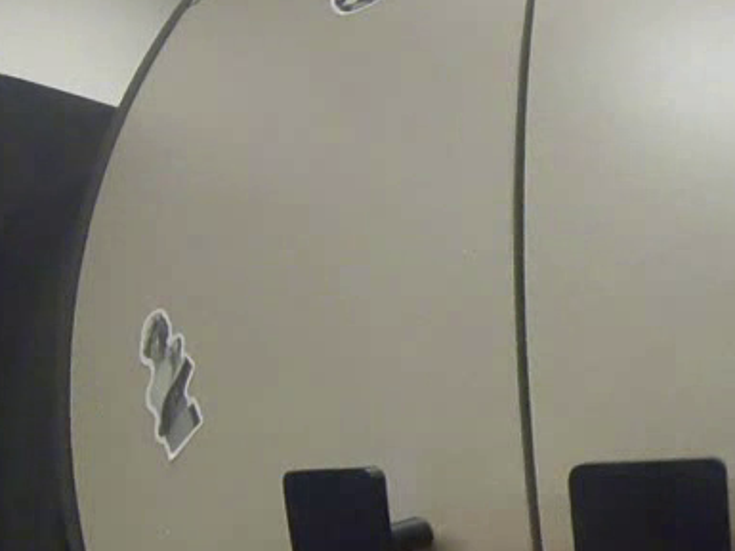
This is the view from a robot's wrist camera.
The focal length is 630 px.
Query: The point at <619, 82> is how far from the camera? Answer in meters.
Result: About 0.168 m.
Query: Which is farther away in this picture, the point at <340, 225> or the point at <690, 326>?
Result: It's the point at <340, 225>.
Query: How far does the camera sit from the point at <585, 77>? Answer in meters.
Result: Roughly 0.175 m from the viewpoint.
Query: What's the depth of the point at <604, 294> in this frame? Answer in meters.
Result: 0.147 m or so.
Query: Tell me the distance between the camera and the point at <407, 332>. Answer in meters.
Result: Close to 0.179 m.
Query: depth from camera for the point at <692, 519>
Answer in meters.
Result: I'd estimate 0.081 m.
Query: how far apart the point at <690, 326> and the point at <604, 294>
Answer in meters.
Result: Estimated: 0.024 m.
